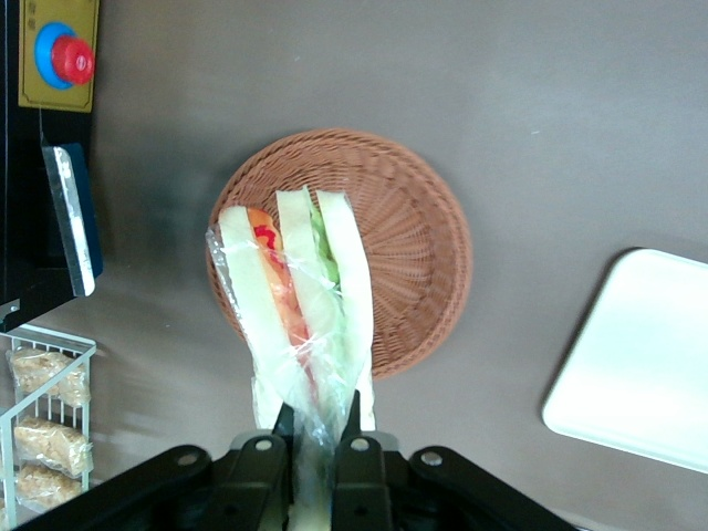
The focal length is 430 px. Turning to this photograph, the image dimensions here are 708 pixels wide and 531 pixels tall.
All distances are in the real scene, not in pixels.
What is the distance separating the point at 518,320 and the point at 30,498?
0.725 meters

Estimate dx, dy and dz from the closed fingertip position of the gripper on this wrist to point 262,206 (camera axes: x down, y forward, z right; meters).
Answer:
(-0.123, 0.302, -0.090)

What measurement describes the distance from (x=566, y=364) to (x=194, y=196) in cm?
50.5

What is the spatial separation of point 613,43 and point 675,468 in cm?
54.8

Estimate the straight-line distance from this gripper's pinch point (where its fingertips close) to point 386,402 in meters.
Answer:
0.447

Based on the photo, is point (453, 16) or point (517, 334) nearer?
point (453, 16)

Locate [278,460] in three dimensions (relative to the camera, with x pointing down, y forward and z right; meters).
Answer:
(0.049, 0.110, -0.020)

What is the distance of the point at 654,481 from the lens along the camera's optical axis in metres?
0.591

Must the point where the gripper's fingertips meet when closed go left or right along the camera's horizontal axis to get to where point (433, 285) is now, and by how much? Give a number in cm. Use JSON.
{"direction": "right", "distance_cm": 10.1}

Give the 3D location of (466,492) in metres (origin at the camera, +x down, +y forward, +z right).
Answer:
(0.049, 0.095, 0.024)

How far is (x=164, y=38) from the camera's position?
457mm

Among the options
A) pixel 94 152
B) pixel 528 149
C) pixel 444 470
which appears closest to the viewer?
pixel 444 470

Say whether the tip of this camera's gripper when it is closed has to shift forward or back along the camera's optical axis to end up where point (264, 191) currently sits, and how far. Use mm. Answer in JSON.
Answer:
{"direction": "forward", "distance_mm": 320}

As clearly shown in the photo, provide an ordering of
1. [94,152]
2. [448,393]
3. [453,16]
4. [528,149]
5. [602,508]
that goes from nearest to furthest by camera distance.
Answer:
[453,16] → [528,149] → [94,152] → [448,393] → [602,508]

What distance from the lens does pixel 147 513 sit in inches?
3.72

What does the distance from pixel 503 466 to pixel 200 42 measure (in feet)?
2.168

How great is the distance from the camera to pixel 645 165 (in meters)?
0.457

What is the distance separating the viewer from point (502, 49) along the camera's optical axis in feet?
1.419

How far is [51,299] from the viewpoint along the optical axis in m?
0.484

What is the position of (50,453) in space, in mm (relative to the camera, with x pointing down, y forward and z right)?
(259, 607, -436)

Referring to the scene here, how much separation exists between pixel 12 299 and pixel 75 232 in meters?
0.095

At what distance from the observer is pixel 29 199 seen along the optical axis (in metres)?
0.415

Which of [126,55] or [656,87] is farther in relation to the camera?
[126,55]

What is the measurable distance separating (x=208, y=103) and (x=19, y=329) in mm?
414

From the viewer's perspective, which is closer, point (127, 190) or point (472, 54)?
point (472, 54)

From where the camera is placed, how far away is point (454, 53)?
43.8 centimetres

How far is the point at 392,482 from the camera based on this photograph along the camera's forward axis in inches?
4.21
